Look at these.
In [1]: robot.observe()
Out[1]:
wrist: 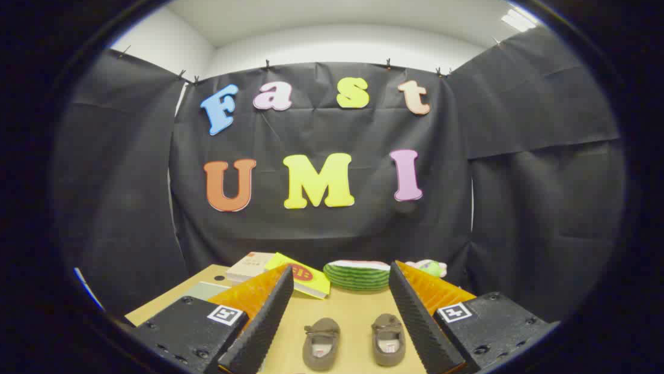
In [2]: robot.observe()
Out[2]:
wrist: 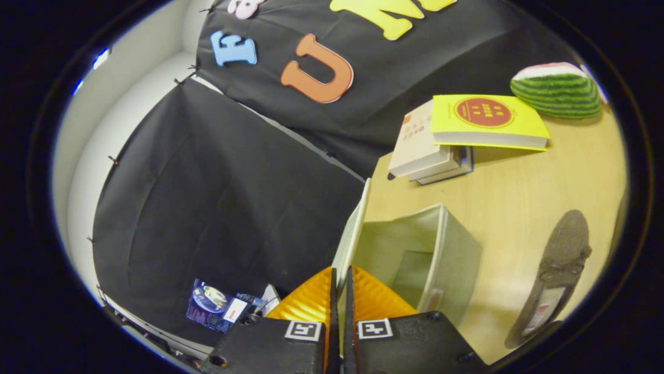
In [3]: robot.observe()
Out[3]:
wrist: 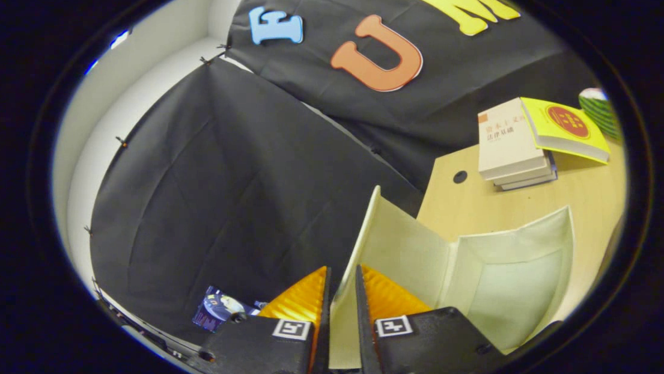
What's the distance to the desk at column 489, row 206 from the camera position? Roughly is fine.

394 millimetres

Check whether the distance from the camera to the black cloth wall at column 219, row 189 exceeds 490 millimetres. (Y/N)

Y

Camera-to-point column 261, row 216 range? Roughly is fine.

843 millimetres

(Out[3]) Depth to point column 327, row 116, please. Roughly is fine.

965 millimetres

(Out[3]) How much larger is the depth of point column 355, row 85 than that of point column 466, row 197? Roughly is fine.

241 millimetres

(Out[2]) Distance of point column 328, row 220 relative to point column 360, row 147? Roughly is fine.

467 millimetres

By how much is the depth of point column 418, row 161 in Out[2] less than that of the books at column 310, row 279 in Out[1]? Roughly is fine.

273 millimetres

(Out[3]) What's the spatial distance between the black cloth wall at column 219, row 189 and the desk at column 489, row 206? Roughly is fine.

1035 millimetres

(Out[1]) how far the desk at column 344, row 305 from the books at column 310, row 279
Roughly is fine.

178 millimetres

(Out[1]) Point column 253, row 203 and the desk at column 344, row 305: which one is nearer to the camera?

the desk at column 344, row 305

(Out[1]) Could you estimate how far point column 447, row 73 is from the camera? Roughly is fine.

1073 millimetres

